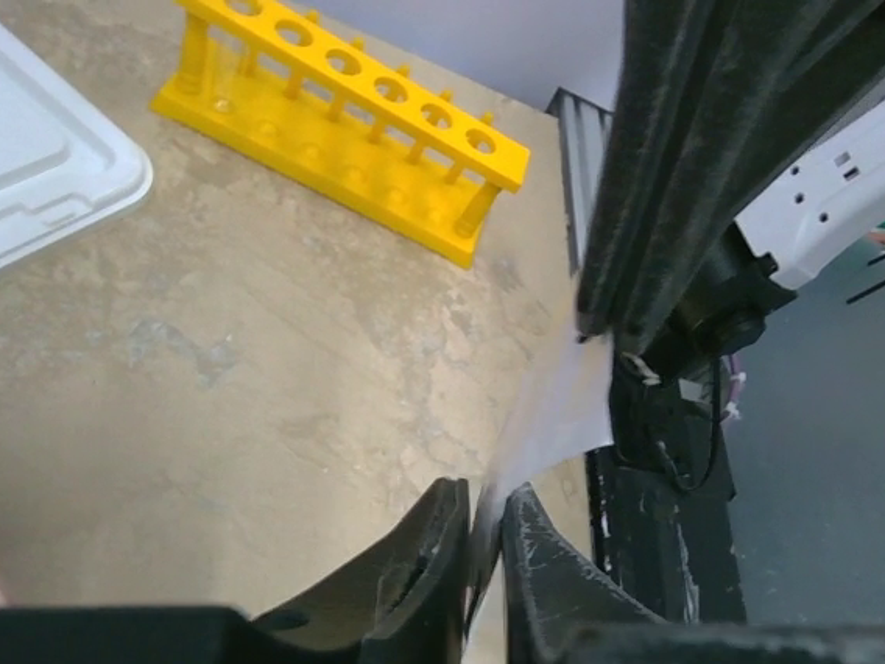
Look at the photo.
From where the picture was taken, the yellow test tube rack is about 474 mm away.
